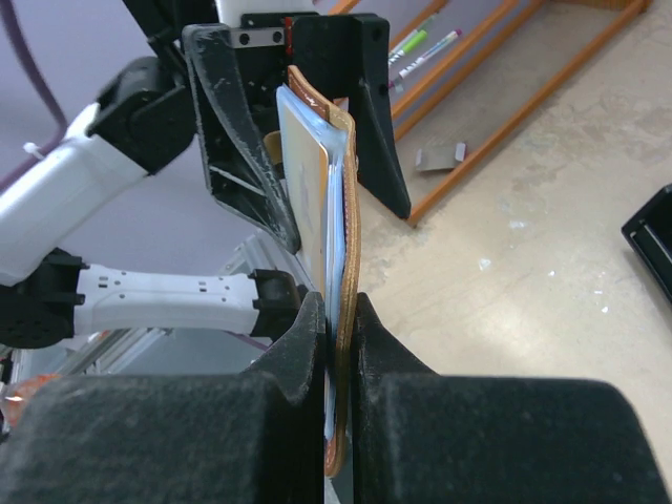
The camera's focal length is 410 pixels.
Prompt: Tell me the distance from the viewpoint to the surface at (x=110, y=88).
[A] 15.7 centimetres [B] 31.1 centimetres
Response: B

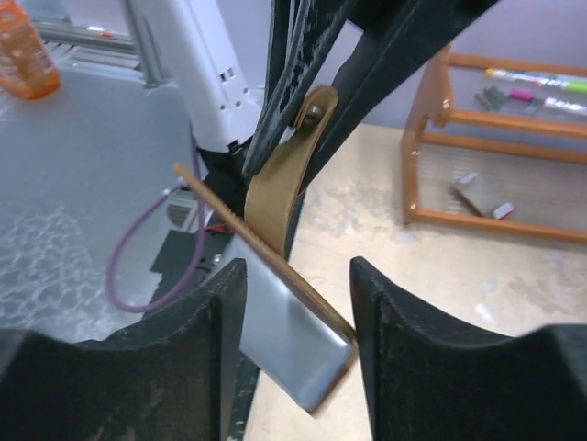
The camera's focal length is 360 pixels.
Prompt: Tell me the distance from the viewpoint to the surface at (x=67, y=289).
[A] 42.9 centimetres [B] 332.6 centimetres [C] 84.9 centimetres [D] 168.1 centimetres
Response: A

